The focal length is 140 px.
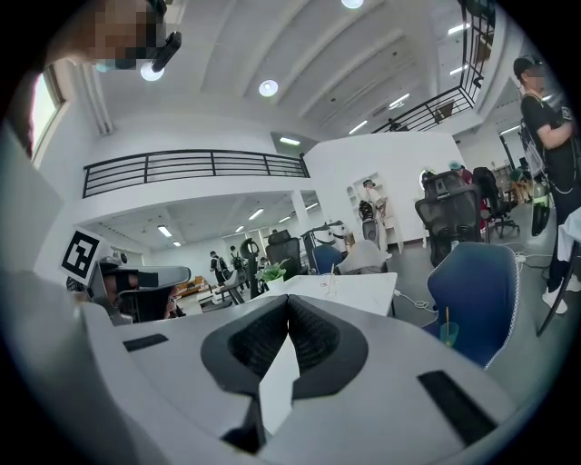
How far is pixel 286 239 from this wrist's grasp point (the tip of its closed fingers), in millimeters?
1778

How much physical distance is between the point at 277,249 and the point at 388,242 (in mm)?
2921

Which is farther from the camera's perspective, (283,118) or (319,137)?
(319,137)

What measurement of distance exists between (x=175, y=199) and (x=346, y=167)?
3951 mm

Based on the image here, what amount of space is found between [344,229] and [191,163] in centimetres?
403.9

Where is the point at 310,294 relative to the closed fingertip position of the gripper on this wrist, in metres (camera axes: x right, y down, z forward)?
(0.102, 0.265, 0.524)

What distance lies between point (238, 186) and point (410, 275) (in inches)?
138.98

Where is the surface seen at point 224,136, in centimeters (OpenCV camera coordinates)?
(-177.4, -250.8, 306.0)

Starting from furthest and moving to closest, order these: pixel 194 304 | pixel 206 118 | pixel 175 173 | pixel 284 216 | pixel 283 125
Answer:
pixel 284 216, pixel 283 125, pixel 194 304, pixel 206 118, pixel 175 173

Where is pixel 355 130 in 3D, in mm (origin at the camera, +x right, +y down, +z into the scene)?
(3242, -4996, 5608)

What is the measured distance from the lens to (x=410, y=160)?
2.141 metres

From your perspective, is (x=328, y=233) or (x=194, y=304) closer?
(x=328, y=233)

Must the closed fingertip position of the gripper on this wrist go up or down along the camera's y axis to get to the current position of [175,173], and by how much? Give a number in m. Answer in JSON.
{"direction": "up", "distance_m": 1.267}

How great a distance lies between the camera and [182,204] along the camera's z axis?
9.077 feet

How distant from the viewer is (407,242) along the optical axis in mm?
2568

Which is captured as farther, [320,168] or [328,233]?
[320,168]

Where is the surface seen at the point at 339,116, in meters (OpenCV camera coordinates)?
(2.183, -5.116, 4.962)

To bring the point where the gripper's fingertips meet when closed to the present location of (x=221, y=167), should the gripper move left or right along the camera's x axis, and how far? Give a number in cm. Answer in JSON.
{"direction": "left", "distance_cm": 162.5}

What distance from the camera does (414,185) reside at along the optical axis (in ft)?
7.248

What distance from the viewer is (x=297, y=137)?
483.3 centimetres

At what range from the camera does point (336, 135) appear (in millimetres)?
6128

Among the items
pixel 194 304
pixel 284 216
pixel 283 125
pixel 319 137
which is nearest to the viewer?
pixel 194 304

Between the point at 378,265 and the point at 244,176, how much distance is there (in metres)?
3.048

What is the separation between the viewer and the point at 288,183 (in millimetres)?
3693

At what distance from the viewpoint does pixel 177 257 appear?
16.984 ft

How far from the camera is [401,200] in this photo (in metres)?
2.462

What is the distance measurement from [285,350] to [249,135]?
4623 mm
